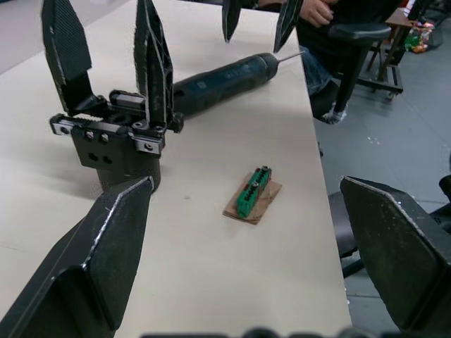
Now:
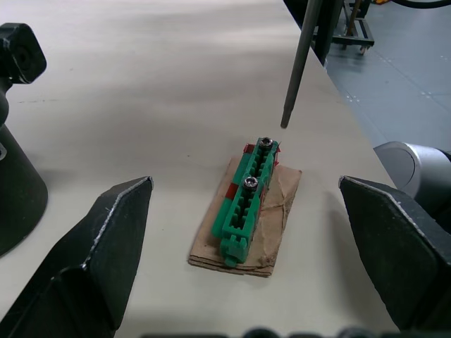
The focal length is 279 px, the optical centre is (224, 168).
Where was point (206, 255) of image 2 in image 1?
[231, 212]
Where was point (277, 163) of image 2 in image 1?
[270, 178]
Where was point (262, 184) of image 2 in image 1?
[260, 186]
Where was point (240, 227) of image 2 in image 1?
[247, 200]
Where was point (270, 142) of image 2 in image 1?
[267, 168]
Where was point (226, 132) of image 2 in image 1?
[248, 159]
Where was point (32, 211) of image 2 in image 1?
[159, 181]
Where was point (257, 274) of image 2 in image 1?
[251, 223]
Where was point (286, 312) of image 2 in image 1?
[260, 238]
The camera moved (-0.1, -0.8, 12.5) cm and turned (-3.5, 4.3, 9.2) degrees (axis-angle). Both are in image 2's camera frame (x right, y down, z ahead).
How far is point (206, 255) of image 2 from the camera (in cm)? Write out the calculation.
In image 1: (231, 212)
Lens distortion: small
Corrected for the turn = (231, 212) rotated by (3.5, -4.3, -9.2) degrees = (216, 195)
Disparity in y = 195 − 255 = -60 px
Pixels from centre = 195 − 168 = 27 px
Depth = (focal length × move down − pixels from centre × move ahead) / disparity = (279 × (-0.8) − 27 × 12.5) / (-60) = (-223.2 − 337.5) / (-60) = -560.7 / (-60) = 9.3 cm
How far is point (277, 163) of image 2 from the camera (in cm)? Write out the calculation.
In image 1: (270, 178)
Lens distortion: small
Corrected for the turn = (270, 178) rotated by (3.5, -4.3, -9.2) degrees = (248, 155)
Disparity in x = 248 − 277 = -29 px
Pixels from centre = 248 − 224 = 24 px
Depth = (focal length × move right − pixels from centre × move ahead) / disparity = (279 × (-0.1) − 24 × 12.5) / (-29) = (-27.9 − 300) / (-29) = -327.9 / (-29) = 11.3 cm
